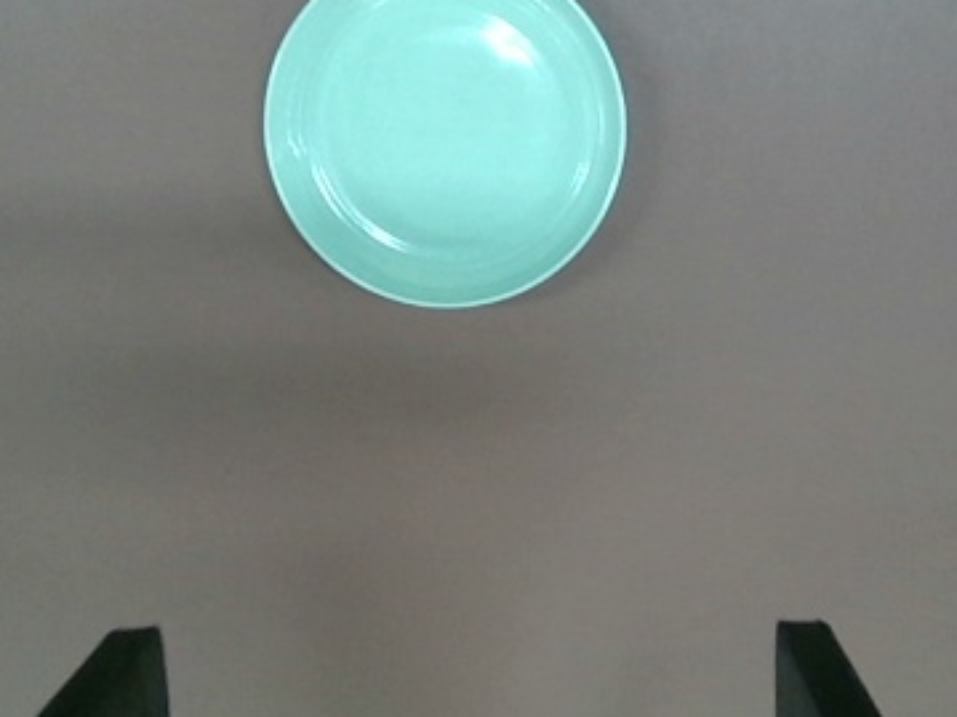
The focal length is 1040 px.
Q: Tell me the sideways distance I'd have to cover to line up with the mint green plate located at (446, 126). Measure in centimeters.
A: left 3.7 cm
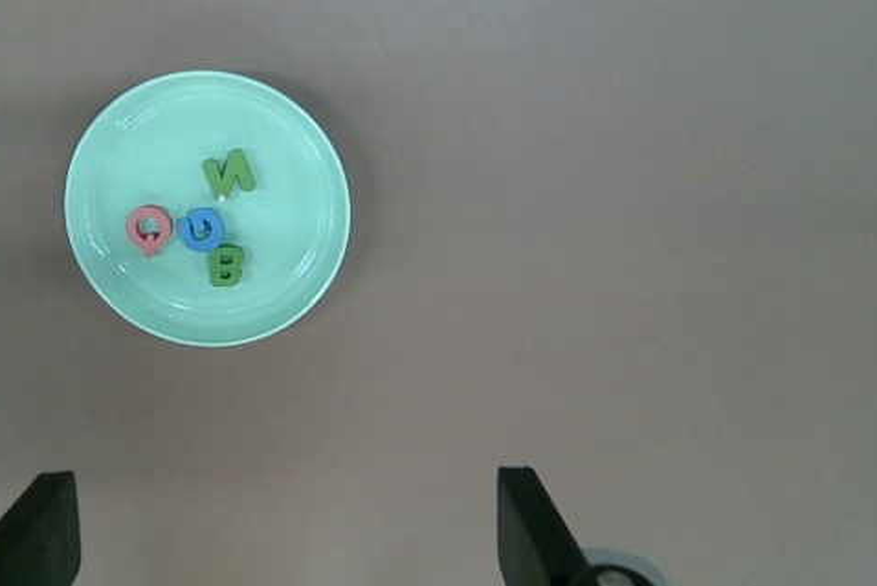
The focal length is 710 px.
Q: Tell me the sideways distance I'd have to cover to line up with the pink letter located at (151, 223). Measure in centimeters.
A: left 11.8 cm
